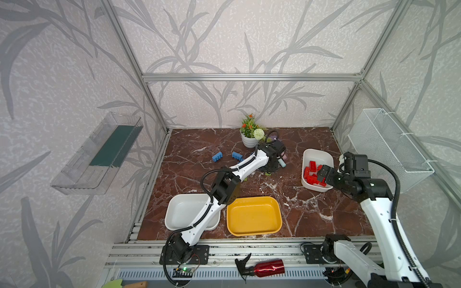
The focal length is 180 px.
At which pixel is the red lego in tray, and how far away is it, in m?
(312, 167), 1.004 m
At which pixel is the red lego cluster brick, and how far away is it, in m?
(307, 169), 1.035 m
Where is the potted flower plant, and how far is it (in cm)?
(250, 131), 102.0 cm
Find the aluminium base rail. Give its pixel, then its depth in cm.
(223, 254), 76.4 cm
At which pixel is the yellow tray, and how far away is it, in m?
(252, 215), 0.846 m
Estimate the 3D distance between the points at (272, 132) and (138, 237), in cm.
80.8
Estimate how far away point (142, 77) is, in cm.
94.2
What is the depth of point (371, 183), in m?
0.49
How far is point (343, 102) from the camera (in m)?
1.11
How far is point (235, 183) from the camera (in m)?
0.61
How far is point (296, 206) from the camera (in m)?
0.89
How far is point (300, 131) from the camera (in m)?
1.22
